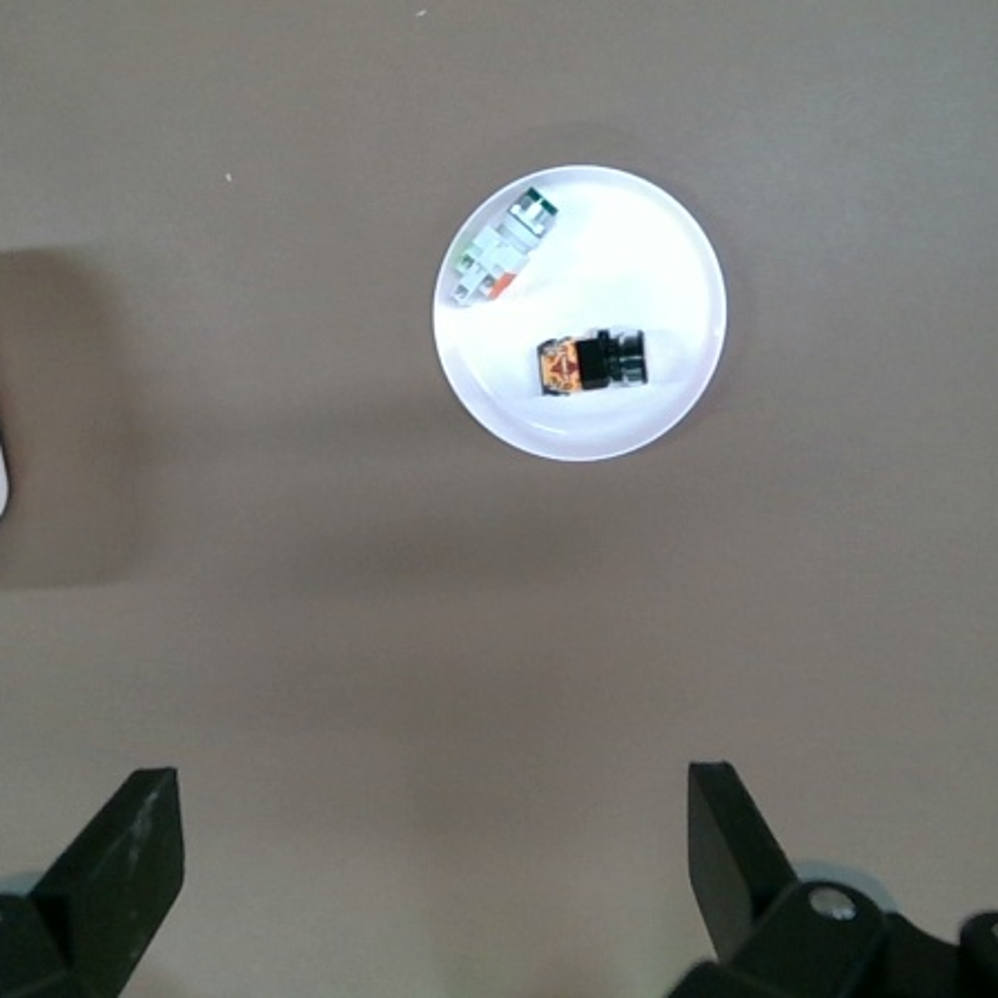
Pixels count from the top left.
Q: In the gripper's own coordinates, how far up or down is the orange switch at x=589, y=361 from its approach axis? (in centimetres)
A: up: 8.1 cm
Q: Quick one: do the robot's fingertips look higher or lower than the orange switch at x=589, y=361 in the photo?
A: lower
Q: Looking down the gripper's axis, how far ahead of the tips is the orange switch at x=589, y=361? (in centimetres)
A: 38.7 cm
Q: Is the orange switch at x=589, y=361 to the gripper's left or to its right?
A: right
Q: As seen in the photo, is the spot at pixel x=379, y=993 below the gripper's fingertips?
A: yes
